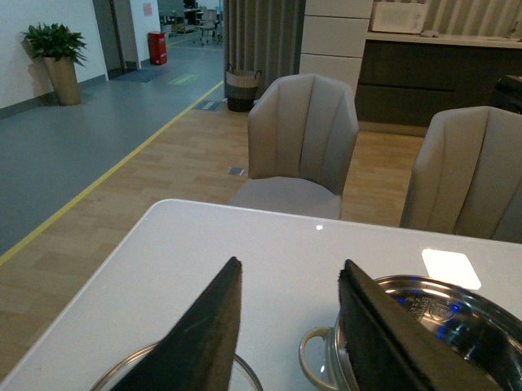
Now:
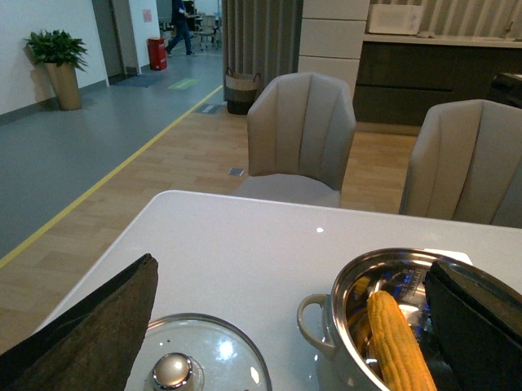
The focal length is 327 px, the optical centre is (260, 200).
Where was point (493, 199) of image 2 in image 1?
[497, 208]
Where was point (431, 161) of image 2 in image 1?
[435, 169]
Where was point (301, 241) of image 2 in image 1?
[302, 256]
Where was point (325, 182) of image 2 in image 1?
[325, 186]
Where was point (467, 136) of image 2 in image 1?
[472, 144]
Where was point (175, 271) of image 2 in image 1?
[173, 289]
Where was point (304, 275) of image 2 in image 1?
[305, 294]
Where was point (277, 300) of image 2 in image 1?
[277, 321]
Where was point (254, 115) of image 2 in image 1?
[254, 117]
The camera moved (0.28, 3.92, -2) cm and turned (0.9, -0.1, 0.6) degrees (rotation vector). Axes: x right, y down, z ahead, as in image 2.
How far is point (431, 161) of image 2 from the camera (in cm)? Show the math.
Same point in image 1: (435, 169)
Lens distortion: small
Corrected for the turn = (435, 169) rotated by (-0.9, 0.1, -0.6) degrees = (435, 172)
Disparity in y = 172 - 161 = 11 px
Pixels from centre = 172 - 200 = -28 px
Depth = (focal length × move down - pixels from centre × move ahead) / disparity = (327 × 3.92 - (-28) × (-2)) / 11 = (1281.84 - 56) / 11 = 1225.84 / 11 = 111.4 cm
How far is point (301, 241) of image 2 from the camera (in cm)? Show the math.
Same point in image 1: (302, 256)
Lens distortion: small
Corrected for the turn = (302, 256) rotated by (-0.9, 0.1, -0.6) degrees = (303, 261)
Disparity in y = 261 - 241 = 20 px
Pixels from centre = 261 - 200 = 61 px
Depth = (focal length × move down - pixels from centre × move ahead) / disparity = (327 × 3.92 - 61 × (-2)) / 20 = (1281.84 - (-122)) / 20 = 1403.84 / 20 = 70.2 cm
